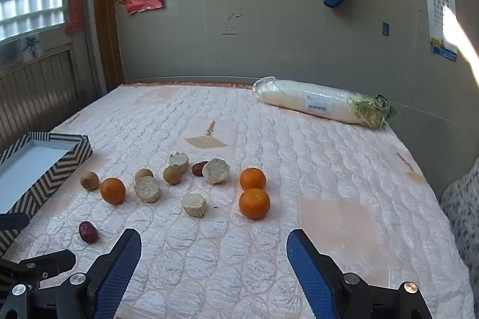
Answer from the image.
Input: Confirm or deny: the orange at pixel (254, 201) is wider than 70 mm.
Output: no
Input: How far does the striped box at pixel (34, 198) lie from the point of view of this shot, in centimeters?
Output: 24.8 cm
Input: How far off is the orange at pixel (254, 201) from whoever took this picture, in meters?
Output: 0.232 m
